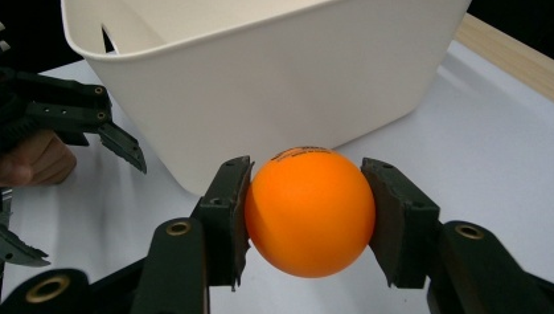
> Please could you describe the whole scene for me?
A dark gripper is holding an orange ball above a white surface, with a white plastic container just behind it. Part of another dark gripper and a person's hand can be seen on the left.
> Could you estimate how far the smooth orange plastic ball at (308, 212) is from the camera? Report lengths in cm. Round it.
7cm.
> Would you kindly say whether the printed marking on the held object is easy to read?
No, it isn't clearly legible.
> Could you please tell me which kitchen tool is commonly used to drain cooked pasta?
A colander.
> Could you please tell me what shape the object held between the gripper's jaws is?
It is round, like a sphere.
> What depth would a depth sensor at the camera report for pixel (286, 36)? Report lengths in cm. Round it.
14cm.
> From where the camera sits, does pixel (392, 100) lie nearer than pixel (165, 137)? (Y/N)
N.
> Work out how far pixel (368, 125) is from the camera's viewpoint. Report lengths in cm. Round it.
25cm.
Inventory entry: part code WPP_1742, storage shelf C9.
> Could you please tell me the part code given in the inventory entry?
WPP_1742
